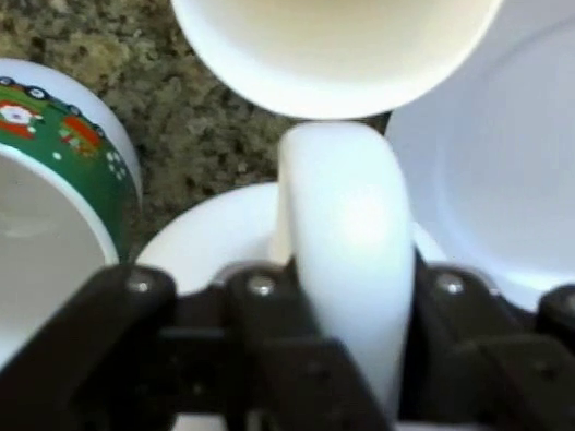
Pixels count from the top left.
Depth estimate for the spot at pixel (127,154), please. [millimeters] 314 mm
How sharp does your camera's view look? Soft and somewhat blurry
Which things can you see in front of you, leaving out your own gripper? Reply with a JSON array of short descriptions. ["white object with a handle", "round white cup or bowl", "cup with a green holiday pattern", "large white rounded container", "speckled stone countertop"]
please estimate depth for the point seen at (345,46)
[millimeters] 251 mm
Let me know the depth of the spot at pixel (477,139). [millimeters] 344 mm
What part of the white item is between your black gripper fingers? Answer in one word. Handle
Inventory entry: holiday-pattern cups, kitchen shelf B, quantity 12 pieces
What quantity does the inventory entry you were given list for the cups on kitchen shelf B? The entry lists 12 pieces.
